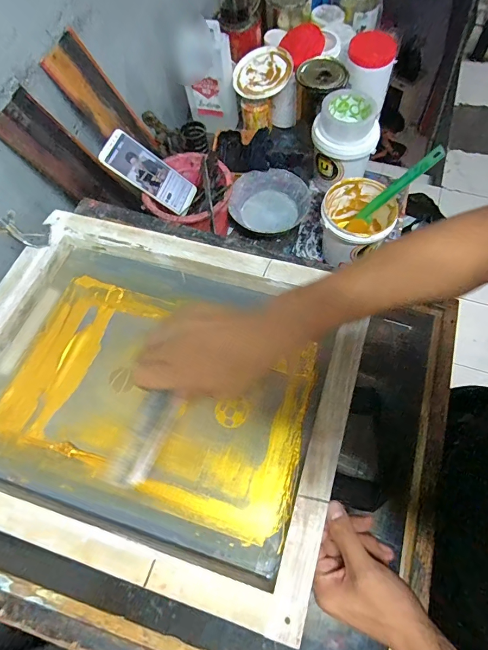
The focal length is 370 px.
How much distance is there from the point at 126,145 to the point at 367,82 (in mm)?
572

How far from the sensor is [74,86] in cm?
62.9

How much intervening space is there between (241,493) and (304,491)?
0.075 m

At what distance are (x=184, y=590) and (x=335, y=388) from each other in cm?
22.5

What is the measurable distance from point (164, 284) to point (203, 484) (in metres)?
0.263

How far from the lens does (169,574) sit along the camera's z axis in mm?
338

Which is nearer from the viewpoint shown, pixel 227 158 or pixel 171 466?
pixel 171 466

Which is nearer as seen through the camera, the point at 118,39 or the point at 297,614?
the point at 297,614

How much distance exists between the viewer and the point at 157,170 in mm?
655

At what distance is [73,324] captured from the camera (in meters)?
0.507

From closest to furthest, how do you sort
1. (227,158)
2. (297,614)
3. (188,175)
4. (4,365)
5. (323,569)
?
(297,614)
(323,569)
(4,365)
(188,175)
(227,158)

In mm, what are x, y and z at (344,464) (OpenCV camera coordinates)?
(144, 195, 504)

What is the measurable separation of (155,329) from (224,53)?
67.2 cm

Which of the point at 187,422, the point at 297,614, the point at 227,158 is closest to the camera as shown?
the point at 297,614

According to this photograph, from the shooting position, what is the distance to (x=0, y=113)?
0.549m

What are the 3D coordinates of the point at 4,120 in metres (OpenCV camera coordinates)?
(-0.331, -0.289, 0.551)

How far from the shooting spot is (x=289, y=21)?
859 millimetres

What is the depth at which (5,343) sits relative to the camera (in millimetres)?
508

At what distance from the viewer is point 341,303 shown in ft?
1.079

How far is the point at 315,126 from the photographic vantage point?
2.249 feet

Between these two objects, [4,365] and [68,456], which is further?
[4,365]

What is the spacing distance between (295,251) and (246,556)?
1.721ft

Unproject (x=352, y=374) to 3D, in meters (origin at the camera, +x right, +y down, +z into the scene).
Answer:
(0.120, 0.053, 0.388)
